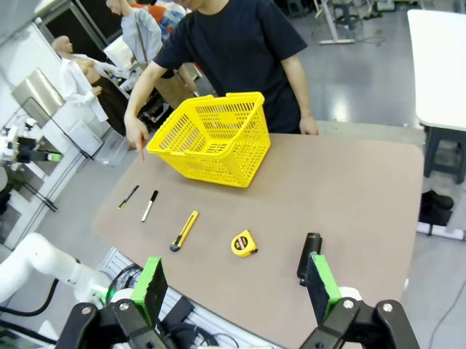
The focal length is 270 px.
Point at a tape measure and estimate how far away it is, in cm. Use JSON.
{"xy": [243, 245], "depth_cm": 65.0}
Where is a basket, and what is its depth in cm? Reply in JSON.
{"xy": [214, 139], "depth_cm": 100.1}
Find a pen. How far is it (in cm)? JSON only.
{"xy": [154, 195], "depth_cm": 97.8}
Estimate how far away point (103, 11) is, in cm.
346.4
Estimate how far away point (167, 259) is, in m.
0.757
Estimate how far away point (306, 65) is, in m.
2.880
